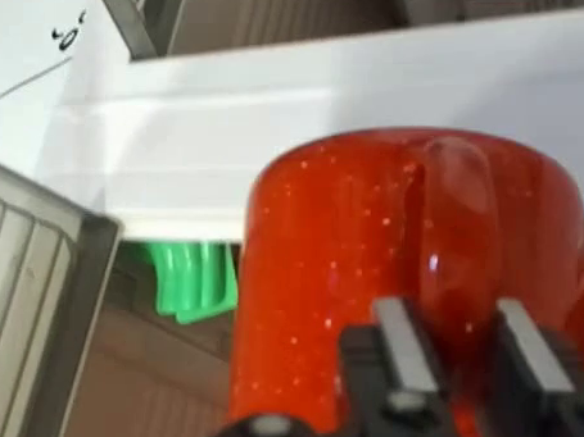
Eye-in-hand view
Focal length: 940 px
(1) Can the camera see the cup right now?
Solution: yes
